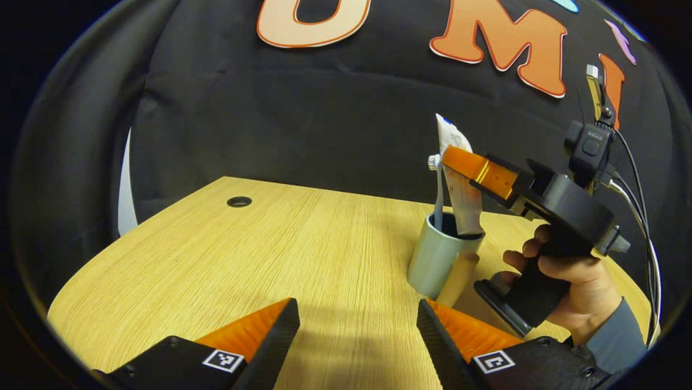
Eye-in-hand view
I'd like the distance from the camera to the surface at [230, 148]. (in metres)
0.601 m.
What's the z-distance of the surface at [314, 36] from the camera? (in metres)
0.423 m.
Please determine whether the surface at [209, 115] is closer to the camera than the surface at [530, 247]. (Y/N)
N.
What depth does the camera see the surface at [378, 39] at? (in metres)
0.414 m.
